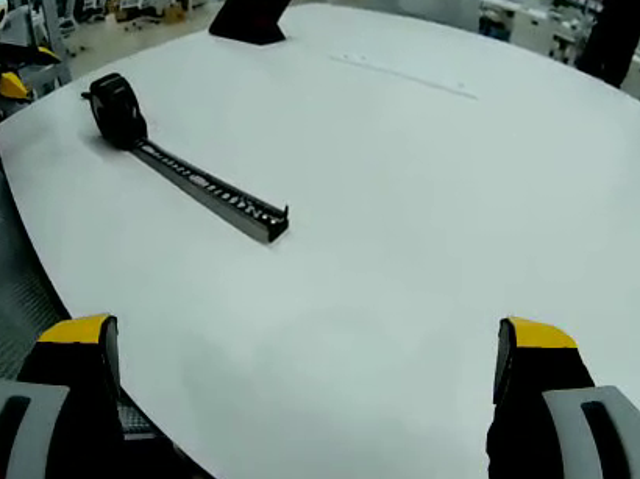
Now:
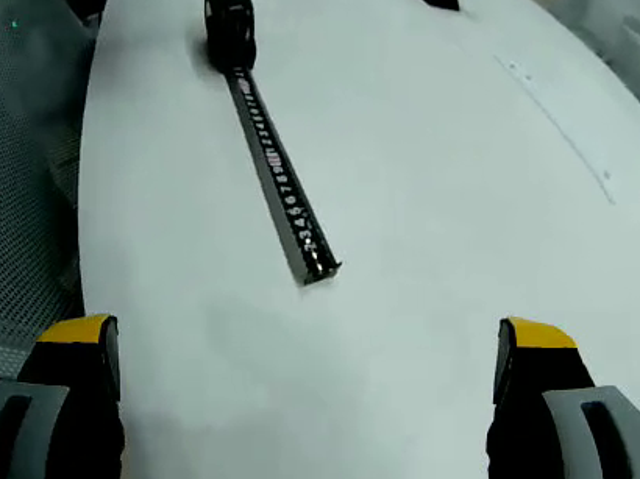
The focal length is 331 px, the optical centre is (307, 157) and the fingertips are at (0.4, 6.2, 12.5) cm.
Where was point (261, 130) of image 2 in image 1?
[177, 168]
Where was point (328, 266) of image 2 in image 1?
[279, 217]
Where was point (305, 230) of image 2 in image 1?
[248, 207]
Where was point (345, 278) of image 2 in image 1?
[297, 224]
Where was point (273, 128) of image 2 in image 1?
[186, 163]
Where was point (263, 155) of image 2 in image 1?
[188, 182]
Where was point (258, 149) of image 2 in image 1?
[182, 181]
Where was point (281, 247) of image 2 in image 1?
[235, 228]
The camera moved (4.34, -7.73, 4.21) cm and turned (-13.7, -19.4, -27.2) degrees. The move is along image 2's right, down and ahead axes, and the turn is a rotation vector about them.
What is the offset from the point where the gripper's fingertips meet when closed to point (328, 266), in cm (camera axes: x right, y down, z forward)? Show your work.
In image 1: (279, 217)
Lens distortion: small
Corrected for the turn = (279, 217) rotated by (13.7, 19.4, 27.2) degrees = (383, 147)
Shift in y = 147 - 266 = -119 px
Pixels from centre = 147 - 157 = -10 px
Depth = (focal length · move down - pixels from centre · move ahead) / shift = (331 · (-7.73) - (-10) · 4.21) / (-119) = (-2558.63 - (-42.1)) / (-119) = -2516.53 / (-119) = 21.1 cm
Right of the camera ≈ 1.4 cm
Down from the camera ≈ 7.2 cm
From the fingertips = (right, down, depth) - fingertips = (1.4, 7.2, 21.1) - (0.4, 6.2, 12.5) = (1.0, 1.0, 8.6) cm
Is that point where the fingertips would close? no
